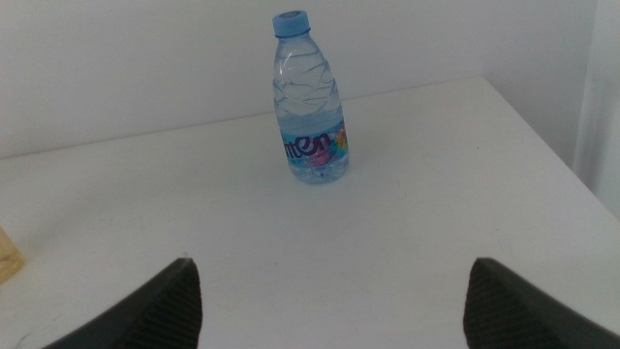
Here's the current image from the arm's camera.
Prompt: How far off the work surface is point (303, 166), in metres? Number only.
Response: 0.03

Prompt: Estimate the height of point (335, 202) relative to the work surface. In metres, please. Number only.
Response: 0.00

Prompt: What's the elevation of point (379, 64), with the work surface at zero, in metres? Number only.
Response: 0.04

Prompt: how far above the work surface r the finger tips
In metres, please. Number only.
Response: 0.16

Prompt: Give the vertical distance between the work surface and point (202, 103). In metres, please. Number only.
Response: 0.03

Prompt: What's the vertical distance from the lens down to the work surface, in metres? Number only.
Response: 0.25

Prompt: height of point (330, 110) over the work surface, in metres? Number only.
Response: 0.08

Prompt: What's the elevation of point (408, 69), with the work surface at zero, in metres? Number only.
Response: 0.03

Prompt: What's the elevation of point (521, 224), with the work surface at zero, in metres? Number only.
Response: 0.00

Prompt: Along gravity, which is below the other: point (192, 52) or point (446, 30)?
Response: point (446, 30)

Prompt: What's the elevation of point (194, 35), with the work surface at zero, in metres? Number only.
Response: 0.13

